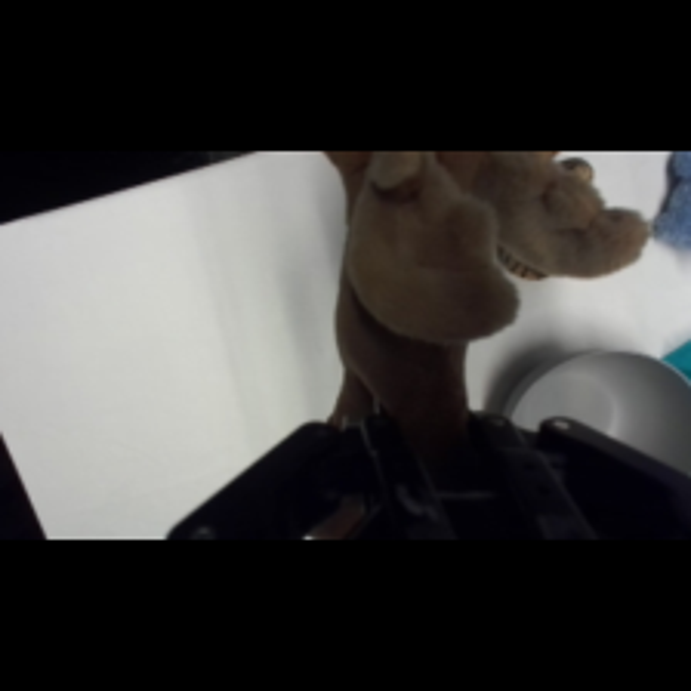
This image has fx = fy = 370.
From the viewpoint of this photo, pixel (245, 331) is 40.4 cm away.
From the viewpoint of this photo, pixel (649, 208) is 35.6 cm away.
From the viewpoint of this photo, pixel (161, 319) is 40.6 cm away.
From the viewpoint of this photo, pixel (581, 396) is 39.1 cm away.
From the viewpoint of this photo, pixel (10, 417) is 43.9 cm away.
